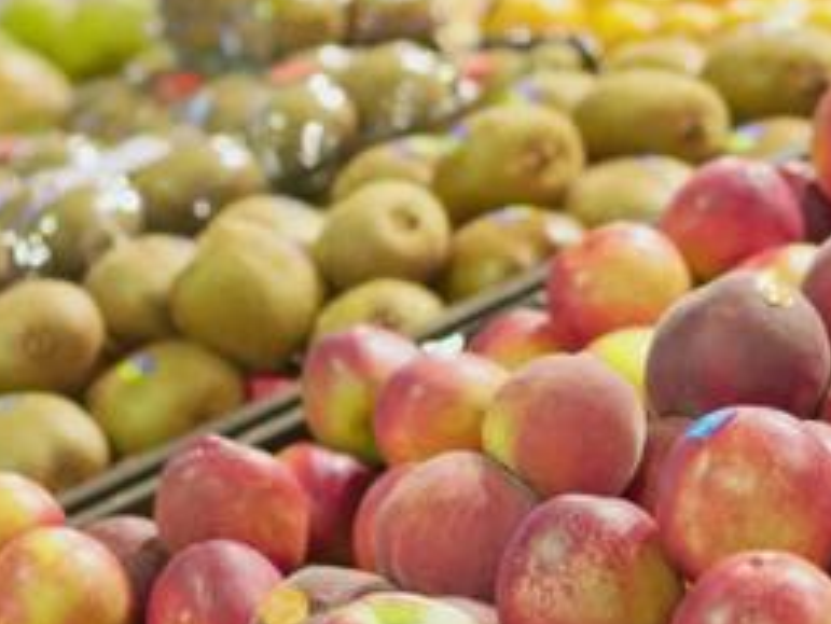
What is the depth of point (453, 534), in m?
1.998
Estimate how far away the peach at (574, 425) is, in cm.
197.3
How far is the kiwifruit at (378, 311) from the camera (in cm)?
271.3
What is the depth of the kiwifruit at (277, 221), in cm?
298.2
